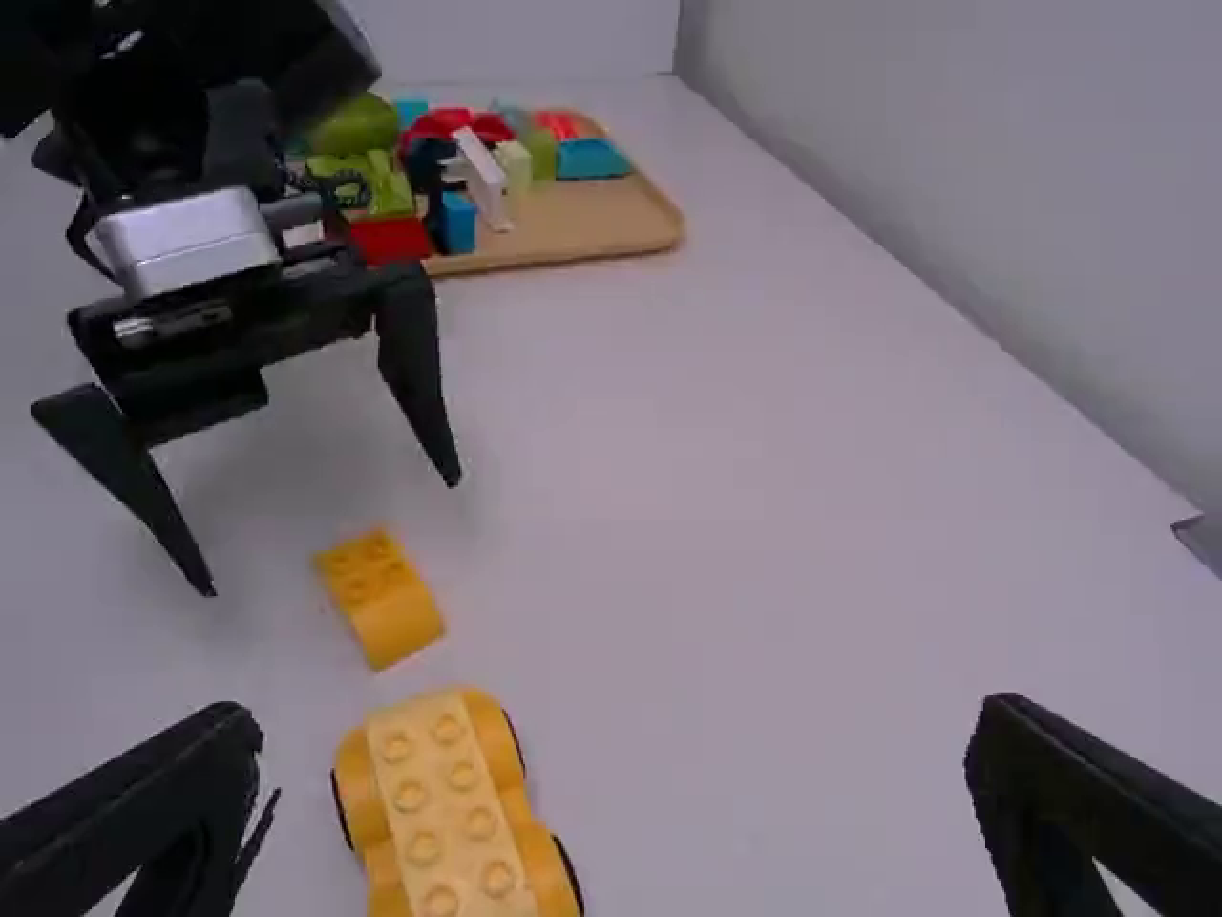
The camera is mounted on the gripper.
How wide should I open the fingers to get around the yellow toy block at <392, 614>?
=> Roughly 3.1 cm
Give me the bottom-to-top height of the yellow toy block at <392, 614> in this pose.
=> Roughly 2.0 cm
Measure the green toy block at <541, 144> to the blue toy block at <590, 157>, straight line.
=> Roughly 4.2 cm
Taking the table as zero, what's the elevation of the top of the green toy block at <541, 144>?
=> Roughly 3.1 cm
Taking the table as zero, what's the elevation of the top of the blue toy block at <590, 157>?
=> Roughly 2.6 cm
